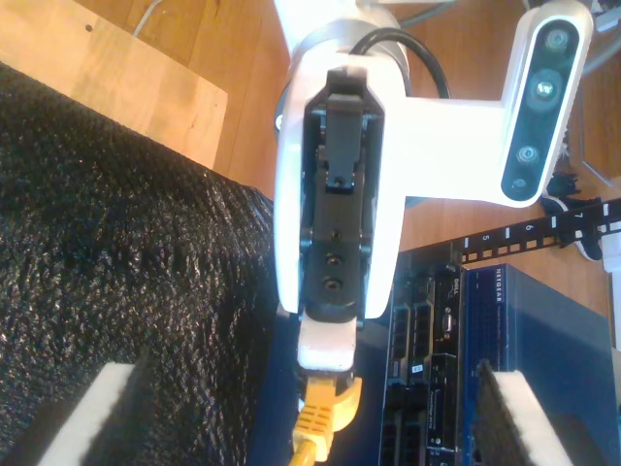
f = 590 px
how far is pixel (545, 336) from the black server located at (427, 331) in real life
Roughly is fine.
Answer: approximately 109 mm
pixel (142, 55) further than 1000 mm from cam
Answer: nope
Find the depth of the black server located at (427, 331). Roughly is fine.
Answer: approximately 567 mm
